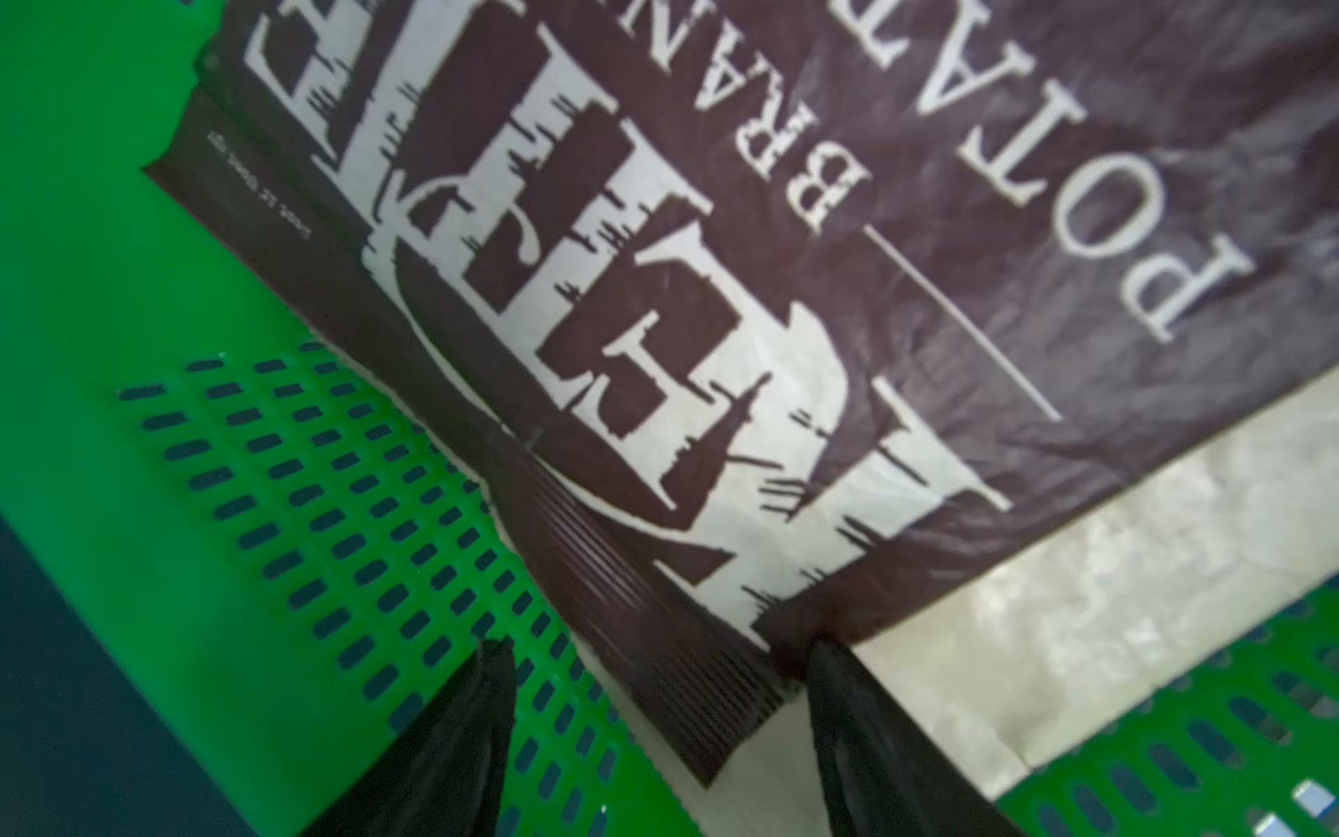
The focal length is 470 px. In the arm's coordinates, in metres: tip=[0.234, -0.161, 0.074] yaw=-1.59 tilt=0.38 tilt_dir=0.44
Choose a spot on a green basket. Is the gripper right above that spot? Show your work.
Green basket: pixel (253, 527)
Going straight down, the gripper lands at: (663, 671)
Offset right in the image: about -0.075 m
Offset up in the image: about 0.031 m
Image right, in the arm's axes = (cos(yaw), sin(yaw)) = (cos(-1.59), sin(-1.59)) = (-0.019, -1.000)
Image up, in the arm's axes = (-sin(yaw), cos(yaw)) = (1.000, -0.019)
Move = offset right * image right + offset up * image up = -0.075 * (-0.019, -1.000) + 0.031 * (1.000, -0.019) = (0.032, 0.074) m
New position = tip + move = (0.234, -0.161) + (0.032, 0.074) = (0.266, -0.087) m
Length of the move = sqrt(0.032^2 + 0.074^2) = 0.081 m
Lined up (within 0.02 m)? 0.081 >= 0.02, so no
